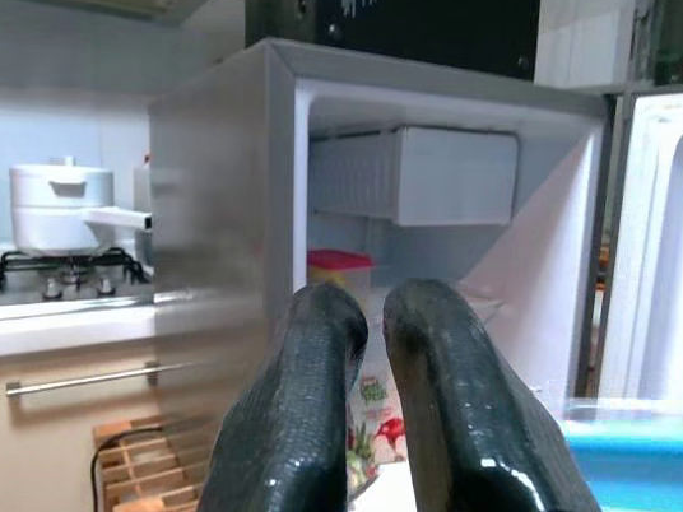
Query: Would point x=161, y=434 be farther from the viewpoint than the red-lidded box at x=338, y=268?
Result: Yes
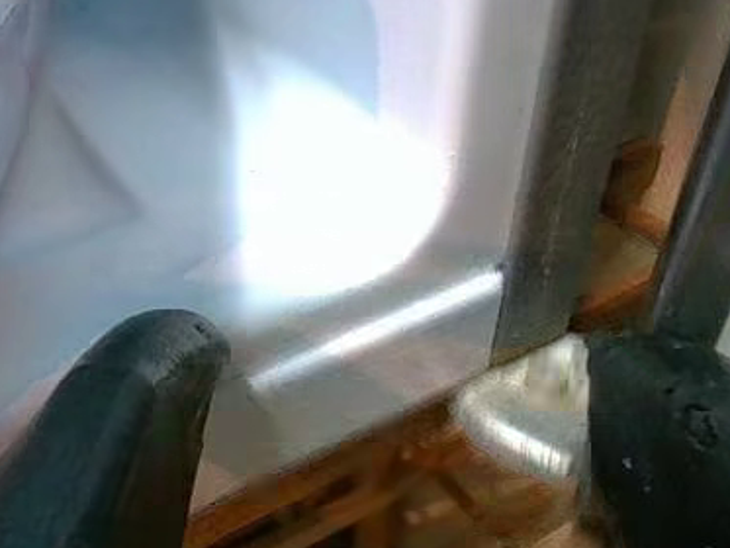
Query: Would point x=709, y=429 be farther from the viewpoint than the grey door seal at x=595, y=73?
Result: No
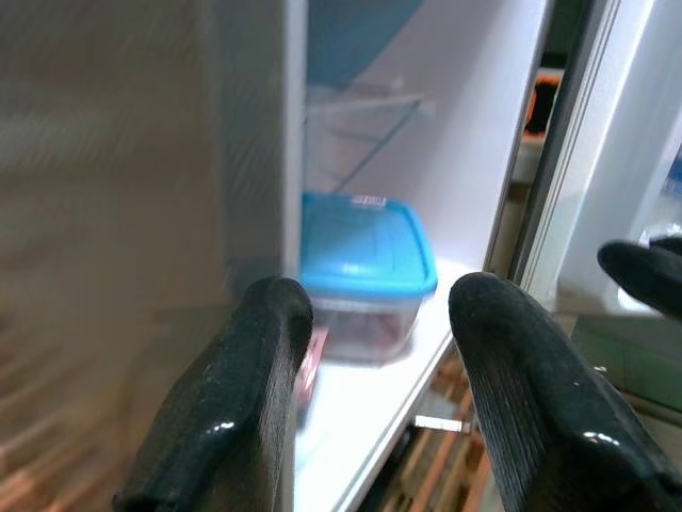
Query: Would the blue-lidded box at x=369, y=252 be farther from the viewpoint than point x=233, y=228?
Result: Yes
